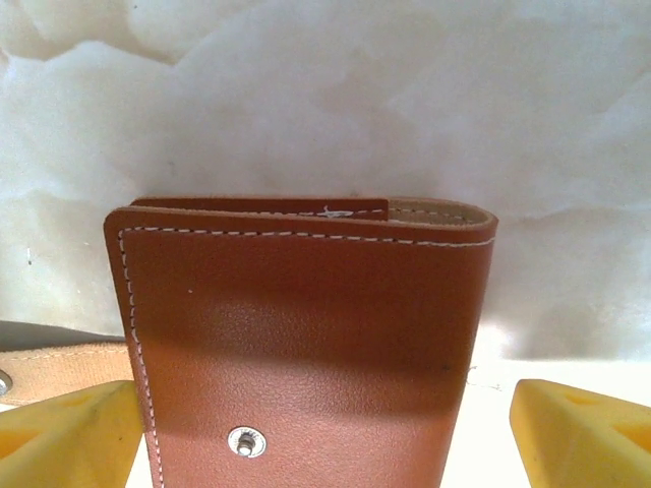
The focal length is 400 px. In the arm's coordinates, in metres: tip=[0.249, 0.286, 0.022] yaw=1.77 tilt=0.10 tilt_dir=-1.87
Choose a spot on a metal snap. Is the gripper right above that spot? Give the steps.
Metal snap: pixel (247, 441)
Spot straight below the gripper: (328, 399)
Error right in the picture ≈ -0.017 m
Error up in the picture ≈ -0.006 m
Picture right, in the arm's axes = (cos(yaw), sin(yaw)) = (cos(1.77), sin(1.77)) = (-0.198, 0.980)
Picture up, in the arm's axes = (-sin(yaw), cos(yaw)) = (-0.980, -0.198)
Move = error right · picture right + error up · picture up = -0.017 · (-0.198, 0.980) + (-0.006) · (-0.980, -0.198) = (0.009, -0.015) m
New position = tip + move = (0.249, 0.286) + (0.009, -0.015) = (0.258, 0.271) m
Distance to move = √(0.009² + (-0.015)²) = 0.017 m
Lined up (within 0.02 m)? 0.017 < 0.02, so yes
